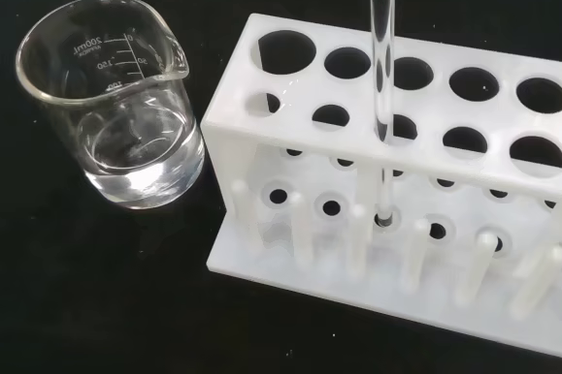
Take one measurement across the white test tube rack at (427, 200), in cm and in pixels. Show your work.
Actual size ≈ 13.1 cm
Opposite edges: (399, 316), (443, 44)
Apparent size = √((443 − 399)² + (316 − 44)²) = 276 px
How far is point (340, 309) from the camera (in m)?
0.293
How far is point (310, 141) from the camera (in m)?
0.243
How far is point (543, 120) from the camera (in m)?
0.246
